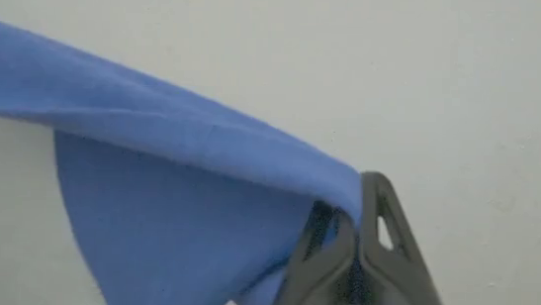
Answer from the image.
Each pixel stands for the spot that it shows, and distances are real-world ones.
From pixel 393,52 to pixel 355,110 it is 4 cm.
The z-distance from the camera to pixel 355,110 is 29 cm.
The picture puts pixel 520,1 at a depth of 25 cm.
